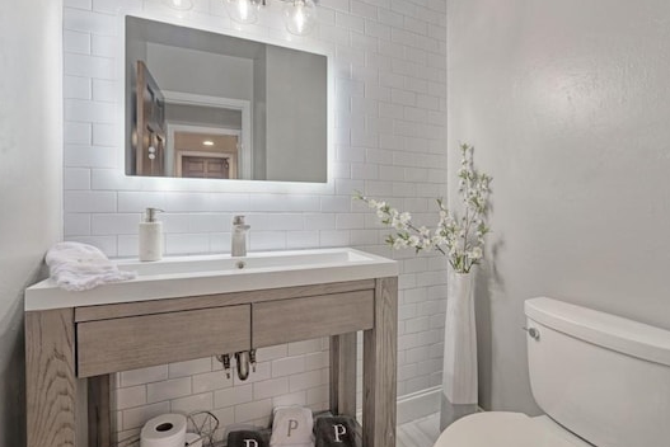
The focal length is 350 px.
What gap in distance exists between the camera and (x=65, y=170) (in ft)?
4.02

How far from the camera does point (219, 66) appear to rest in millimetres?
1439

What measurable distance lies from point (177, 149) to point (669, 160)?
1.69 metres

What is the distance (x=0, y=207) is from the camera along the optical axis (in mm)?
746

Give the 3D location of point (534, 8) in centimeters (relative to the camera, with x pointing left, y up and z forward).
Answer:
(-84, 91, 143)

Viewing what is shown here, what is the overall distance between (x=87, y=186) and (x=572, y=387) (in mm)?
1795

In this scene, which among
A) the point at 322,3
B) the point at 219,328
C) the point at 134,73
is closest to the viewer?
the point at 219,328

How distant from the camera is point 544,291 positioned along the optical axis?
146 cm

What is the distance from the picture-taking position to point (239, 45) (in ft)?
4.79

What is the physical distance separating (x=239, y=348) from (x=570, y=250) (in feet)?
4.11

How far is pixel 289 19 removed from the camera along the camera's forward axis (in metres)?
1.51

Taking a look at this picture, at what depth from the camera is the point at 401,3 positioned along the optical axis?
1784mm

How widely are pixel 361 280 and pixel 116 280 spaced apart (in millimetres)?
751

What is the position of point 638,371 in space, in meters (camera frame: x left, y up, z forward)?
(-0.83, -0.40, 0.99)

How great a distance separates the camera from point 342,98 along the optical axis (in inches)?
65.7

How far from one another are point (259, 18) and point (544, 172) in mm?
1377

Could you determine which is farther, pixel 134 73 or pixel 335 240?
pixel 335 240

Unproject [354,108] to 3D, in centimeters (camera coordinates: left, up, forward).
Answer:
(-9, 57, 170)

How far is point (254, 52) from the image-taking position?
1491 millimetres

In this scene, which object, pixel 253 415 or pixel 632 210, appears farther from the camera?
pixel 253 415

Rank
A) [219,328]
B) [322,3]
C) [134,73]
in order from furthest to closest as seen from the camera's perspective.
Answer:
[322,3] → [134,73] → [219,328]

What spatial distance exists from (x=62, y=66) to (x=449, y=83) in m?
1.77

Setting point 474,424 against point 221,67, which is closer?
point 474,424
